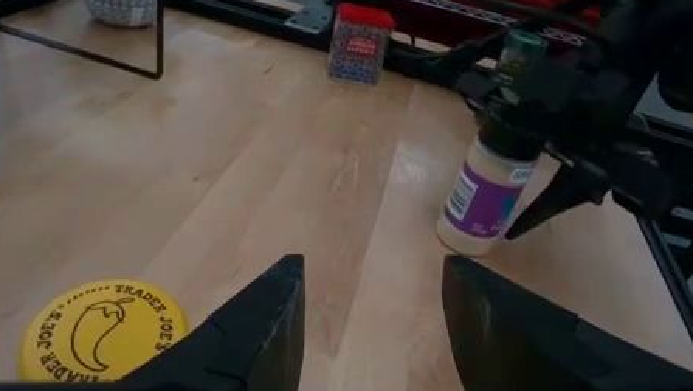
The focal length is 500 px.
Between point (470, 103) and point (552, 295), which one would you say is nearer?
point (552, 295)

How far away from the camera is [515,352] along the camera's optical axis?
7.5cm

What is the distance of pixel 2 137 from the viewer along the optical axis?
1.262ft

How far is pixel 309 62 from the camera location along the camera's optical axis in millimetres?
639

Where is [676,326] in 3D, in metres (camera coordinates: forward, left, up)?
(0.380, -0.246, -0.098)

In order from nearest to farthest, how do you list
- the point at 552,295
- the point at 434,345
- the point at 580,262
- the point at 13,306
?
1. the point at 13,306
2. the point at 434,345
3. the point at 552,295
4. the point at 580,262

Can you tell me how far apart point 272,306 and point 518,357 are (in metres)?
0.04

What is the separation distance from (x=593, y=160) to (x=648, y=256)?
153mm

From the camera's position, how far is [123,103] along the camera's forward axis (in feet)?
1.52

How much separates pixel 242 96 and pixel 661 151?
1.723ft

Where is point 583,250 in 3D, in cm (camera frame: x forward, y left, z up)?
(43.5, -20.3, -4.7)

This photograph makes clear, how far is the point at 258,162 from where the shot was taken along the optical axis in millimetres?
434

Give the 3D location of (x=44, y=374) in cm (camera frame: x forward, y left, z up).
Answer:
(13.6, 8.4, -5.0)

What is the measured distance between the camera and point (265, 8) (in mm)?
714

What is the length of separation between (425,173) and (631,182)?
178 mm

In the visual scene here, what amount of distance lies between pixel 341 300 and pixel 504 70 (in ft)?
1.18

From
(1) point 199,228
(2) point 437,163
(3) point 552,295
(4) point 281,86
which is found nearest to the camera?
(1) point 199,228

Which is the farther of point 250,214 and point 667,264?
point 667,264

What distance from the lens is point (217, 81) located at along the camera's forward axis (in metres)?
0.54

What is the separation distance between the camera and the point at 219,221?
36.3 centimetres

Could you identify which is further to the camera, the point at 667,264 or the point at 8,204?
the point at 667,264

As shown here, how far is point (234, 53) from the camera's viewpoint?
616 mm

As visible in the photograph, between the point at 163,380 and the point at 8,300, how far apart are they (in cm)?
27.3
